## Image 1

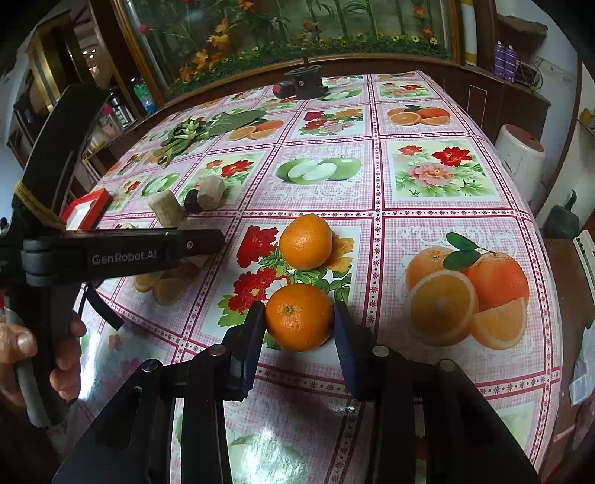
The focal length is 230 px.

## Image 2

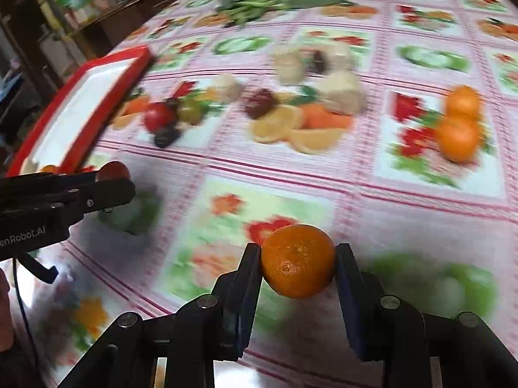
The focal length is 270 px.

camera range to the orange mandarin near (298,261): 10.2 cm.
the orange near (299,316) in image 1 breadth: 3.3 cm.
